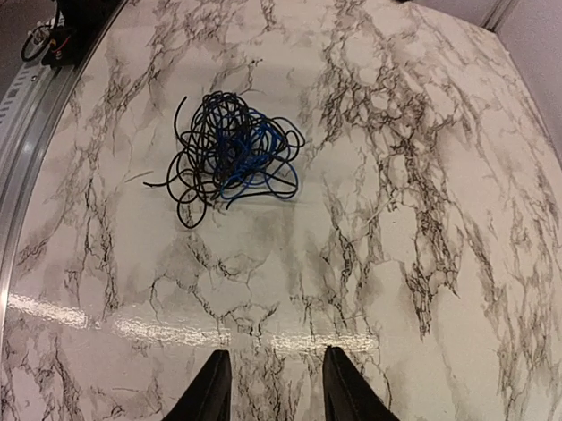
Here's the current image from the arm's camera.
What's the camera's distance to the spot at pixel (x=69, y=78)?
around 30.0 cm
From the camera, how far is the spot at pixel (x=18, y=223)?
around 22.9 cm
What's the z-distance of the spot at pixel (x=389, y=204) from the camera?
around 28.1 cm
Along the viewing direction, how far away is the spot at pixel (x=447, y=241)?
around 27.4 cm
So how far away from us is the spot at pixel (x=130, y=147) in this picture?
around 27.1 cm
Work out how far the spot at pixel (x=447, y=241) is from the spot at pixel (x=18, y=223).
around 42.8 cm
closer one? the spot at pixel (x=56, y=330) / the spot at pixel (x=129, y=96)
the spot at pixel (x=56, y=330)
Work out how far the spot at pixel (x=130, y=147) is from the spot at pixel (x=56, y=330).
around 18.3 cm
